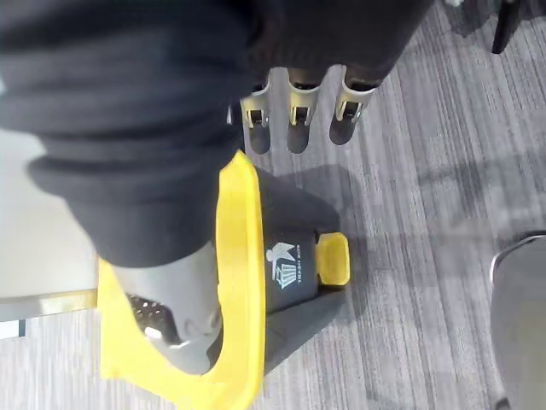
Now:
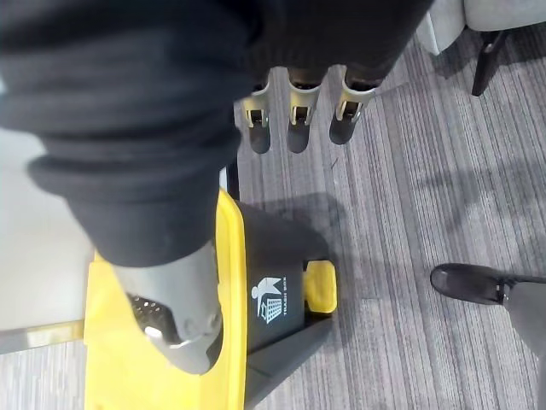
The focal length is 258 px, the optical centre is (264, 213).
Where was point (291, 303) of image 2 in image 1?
[305, 271]
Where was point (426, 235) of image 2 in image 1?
[443, 203]
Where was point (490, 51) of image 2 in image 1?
[513, 2]
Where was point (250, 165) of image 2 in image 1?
hidden
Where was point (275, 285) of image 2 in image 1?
[289, 251]
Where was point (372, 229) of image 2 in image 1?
[386, 199]
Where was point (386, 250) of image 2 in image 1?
[401, 220]
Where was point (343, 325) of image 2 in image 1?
[356, 297]
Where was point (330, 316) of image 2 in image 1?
[343, 288]
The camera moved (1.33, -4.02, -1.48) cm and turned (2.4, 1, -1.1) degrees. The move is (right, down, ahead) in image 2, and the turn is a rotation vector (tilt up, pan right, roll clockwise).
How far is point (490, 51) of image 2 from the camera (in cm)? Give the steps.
In image 1: (513, 2)
Lens distortion: too large to triangulate
Estimated depth: about 44.4 cm
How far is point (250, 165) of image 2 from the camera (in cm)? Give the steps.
In image 1: hidden, so can't triangulate
Estimated depth: about 90.0 cm
